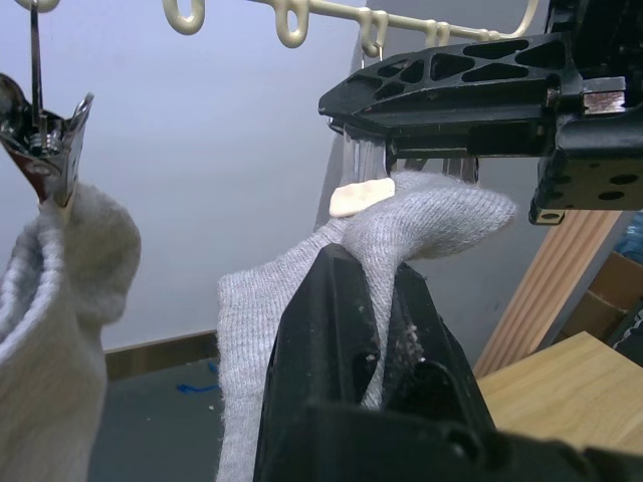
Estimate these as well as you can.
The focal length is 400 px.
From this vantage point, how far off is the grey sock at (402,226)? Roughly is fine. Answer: roughly 9 cm
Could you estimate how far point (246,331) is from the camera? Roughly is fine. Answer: roughly 10 cm
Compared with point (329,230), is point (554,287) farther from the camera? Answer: yes
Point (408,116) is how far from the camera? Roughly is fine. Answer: roughly 11 cm
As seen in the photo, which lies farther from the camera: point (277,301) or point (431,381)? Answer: point (277,301)
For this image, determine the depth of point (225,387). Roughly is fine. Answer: roughly 10 cm
